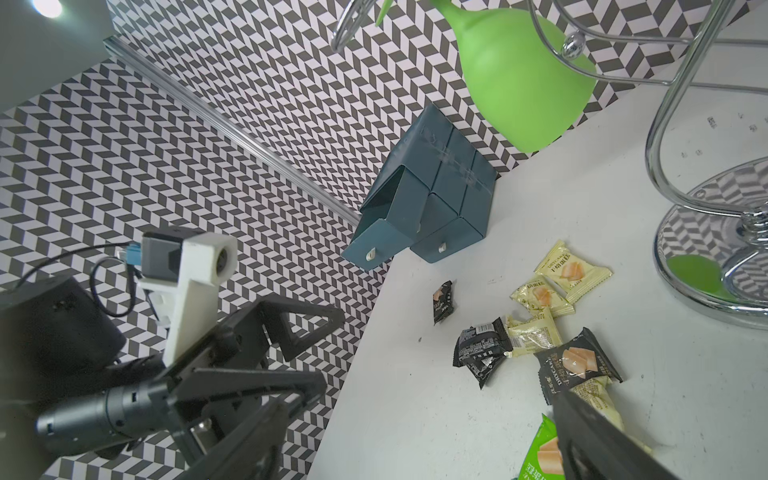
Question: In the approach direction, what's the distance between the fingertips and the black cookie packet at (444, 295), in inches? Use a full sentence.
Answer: Projected onto the approach axis, the distance from the fingertips to the black cookie packet at (444, 295) comes to 14.3 in.

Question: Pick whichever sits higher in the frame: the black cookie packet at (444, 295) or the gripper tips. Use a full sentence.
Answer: The black cookie packet at (444, 295) is higher in the frame.

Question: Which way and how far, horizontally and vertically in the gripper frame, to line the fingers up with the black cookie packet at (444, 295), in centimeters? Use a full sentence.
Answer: The in-plane displacement from the gripper axis to the black cookie packet at (444, 295) amounts to 7.6 cm to the right and 21.7 cm down.

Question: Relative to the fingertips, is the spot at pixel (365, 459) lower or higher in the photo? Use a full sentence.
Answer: In the photo, the spot at pixel (365, 459) appears lower than the fingertips.

